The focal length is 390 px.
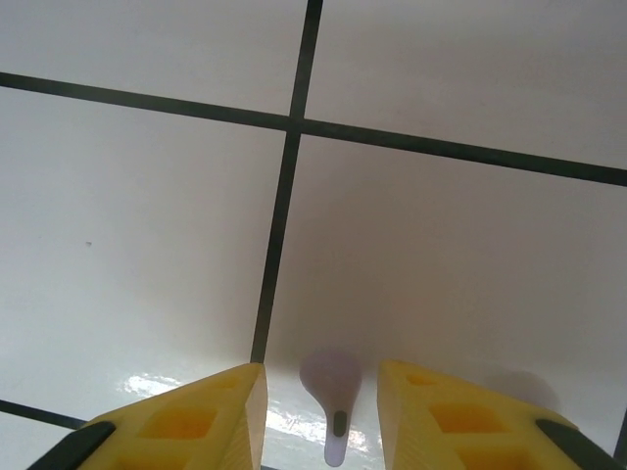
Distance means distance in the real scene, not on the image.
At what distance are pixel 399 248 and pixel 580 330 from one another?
51 mm

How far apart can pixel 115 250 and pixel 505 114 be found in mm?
112

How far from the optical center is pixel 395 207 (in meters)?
0.10

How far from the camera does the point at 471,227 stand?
0.10 metres

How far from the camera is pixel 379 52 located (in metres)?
0.10

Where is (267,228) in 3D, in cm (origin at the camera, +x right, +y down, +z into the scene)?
(-1.2, -0.3, 10.6)

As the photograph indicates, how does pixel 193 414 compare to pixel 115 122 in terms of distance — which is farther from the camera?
pixel 115 122

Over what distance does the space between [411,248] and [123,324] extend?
86mm

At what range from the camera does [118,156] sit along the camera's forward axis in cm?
10.9

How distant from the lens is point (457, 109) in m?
0.10

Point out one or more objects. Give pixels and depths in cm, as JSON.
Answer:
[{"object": "lilac earbud", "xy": [331, 384], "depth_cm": 10.7}]

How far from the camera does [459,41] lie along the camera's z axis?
0.311ft

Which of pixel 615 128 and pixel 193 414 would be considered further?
pixel 615 128

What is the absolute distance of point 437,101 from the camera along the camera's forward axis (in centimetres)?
9.7

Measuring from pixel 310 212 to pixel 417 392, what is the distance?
0.170 feet

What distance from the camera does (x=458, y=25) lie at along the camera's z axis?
0.310 feet

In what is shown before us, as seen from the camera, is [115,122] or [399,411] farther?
[115,122]

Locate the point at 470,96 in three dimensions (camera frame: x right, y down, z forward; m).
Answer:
(0.039, -0.036, 0.096)
